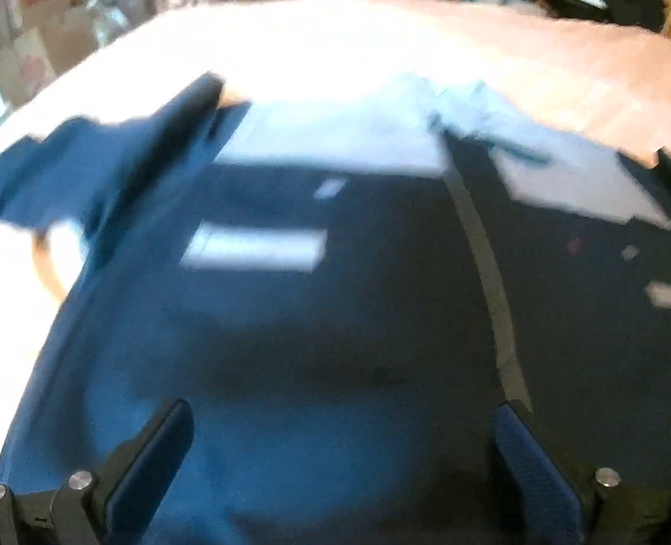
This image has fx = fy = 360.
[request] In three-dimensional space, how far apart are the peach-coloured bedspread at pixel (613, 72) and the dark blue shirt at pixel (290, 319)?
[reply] Straight line: 86.7 centimeters.
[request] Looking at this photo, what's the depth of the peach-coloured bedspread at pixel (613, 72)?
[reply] Roughly 53.0 centimeters from the viewpoint.
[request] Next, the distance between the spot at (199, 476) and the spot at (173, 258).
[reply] It comes to 12.6 centimeters.
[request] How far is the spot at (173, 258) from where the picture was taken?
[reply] It's 20.0 centimeters away.
